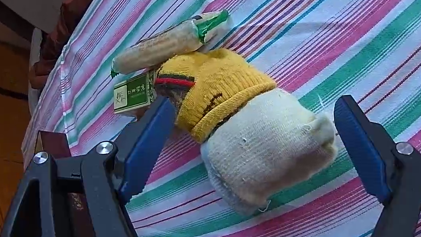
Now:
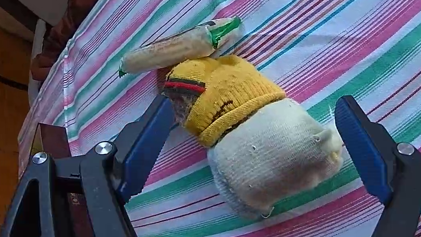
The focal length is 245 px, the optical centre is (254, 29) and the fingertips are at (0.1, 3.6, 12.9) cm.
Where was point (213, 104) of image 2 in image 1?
[203, 98]
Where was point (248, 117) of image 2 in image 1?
[239, 109]
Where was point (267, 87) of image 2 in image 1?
[256, 78]
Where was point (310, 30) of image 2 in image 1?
[298, 18]
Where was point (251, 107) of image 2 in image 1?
[241, 99]
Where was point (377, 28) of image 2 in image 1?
[366, 12]
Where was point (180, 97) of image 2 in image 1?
[170, 93]
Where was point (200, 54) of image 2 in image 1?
[187, 49]
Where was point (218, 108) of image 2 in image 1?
[208, 102]
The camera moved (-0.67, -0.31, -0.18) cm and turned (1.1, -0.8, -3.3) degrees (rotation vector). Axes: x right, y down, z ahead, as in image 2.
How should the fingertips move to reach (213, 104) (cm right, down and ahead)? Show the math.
Same point in image 1: (203, 98)
Lens distortion: too large to triangulate
Depth by eye: about 14.5 cm
Right of the camera: about -2.5 cm
Down from the camera: about 4.6 cm
Offset = (right, down, depth) - fingertips = (-2.5, 4.6, 14.5) - (0.1, 3.6, 12.9) = (-2.6, 1.0, 1.6) cm
Would the fingertips close on that exact spot? maybe
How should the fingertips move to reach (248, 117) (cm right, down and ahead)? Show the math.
Same point in image 1: (239, 109)
Lens distortion: too large to triangulate
Depth by eye: about 14.1 cm
Right of the camera: about -0.3 cm
Down from the camera: about 5.3 cm
Offset = (right, down, depth) - fingertips = (-0.3, 5.3, 14.1) - (0.1, 3.6, 12.9) = (-0.4, 1.7, 1.2) cm
Would the fingertips close on that exact spot? no
